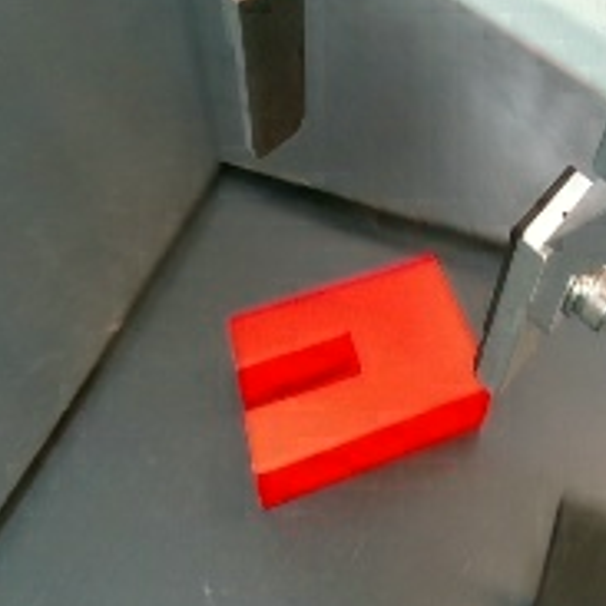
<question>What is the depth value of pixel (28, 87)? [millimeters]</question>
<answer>Approx. 254 mm.</answer>
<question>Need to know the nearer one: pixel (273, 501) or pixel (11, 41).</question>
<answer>Pixel (273, 501).</answer>
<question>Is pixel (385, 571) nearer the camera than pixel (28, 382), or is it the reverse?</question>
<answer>Pixel (385, 571).</answer>
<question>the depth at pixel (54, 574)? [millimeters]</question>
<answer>Approx. 207 mm.</answer>
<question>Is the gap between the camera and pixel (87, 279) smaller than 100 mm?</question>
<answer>No.</answer>
